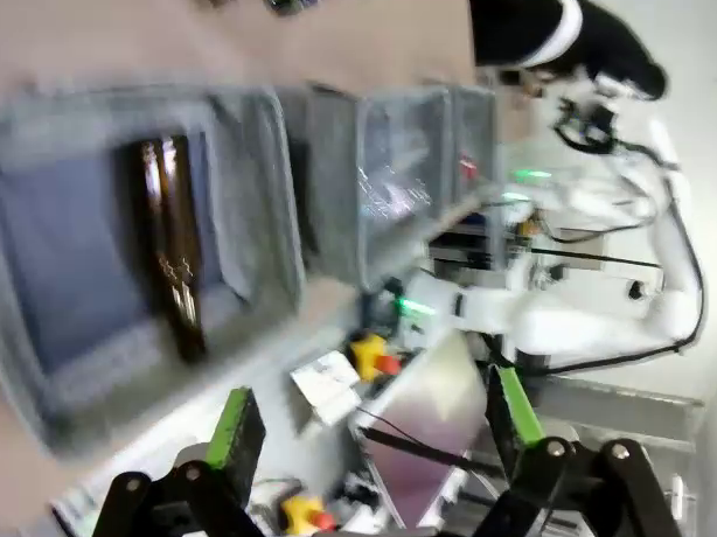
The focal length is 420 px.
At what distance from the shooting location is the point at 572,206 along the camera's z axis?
5.662 ft

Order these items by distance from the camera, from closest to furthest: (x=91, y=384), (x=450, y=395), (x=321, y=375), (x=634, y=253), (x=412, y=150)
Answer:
(x=91, y=384) < (x=412, y=150) < (x=321, y=375) < (x=450, y=395) < (x=634, y=253)

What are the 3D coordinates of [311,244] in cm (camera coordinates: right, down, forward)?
(-5.4, -2.8, 48.3)

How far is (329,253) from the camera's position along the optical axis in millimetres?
473

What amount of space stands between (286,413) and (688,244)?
2.876ft

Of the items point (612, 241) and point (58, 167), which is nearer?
point (58, 167)

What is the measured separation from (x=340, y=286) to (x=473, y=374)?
34.04 inches

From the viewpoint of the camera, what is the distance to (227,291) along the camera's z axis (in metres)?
0.42

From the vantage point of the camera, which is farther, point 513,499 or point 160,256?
point 160,256

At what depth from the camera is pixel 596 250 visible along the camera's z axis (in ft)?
9.20

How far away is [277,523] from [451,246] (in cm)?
174.2

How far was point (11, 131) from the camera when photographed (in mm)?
210

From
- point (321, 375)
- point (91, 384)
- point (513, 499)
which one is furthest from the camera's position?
point (321, 375)

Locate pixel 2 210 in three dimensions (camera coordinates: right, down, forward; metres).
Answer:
(-0.248, -0.042, 0.219)

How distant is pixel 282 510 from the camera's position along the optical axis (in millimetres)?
737

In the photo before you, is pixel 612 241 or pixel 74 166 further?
pixel 612 241

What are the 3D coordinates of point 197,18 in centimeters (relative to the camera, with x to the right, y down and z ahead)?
(-15.3, -24.1, 33.6)

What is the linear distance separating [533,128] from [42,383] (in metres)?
2.79

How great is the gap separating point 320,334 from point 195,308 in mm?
469

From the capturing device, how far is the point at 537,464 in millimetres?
88

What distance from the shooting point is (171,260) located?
31.5 cm

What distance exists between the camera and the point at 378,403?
36.89 inches

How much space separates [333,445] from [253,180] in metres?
0.67
